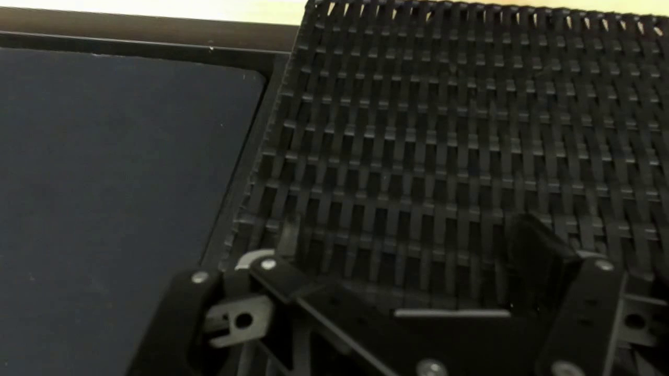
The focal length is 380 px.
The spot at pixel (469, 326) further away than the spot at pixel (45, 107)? No
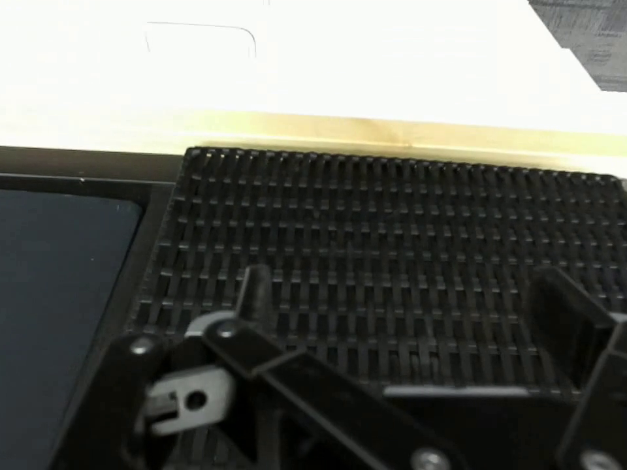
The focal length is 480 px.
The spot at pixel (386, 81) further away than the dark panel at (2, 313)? Yes
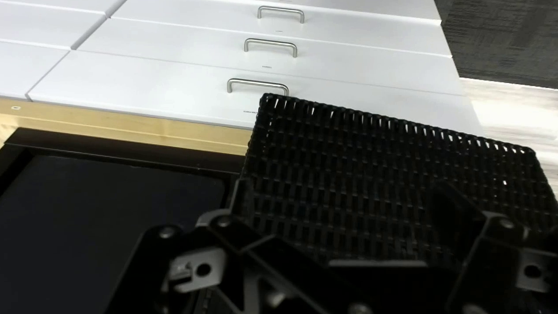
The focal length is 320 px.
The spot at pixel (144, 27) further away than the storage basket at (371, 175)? Yes
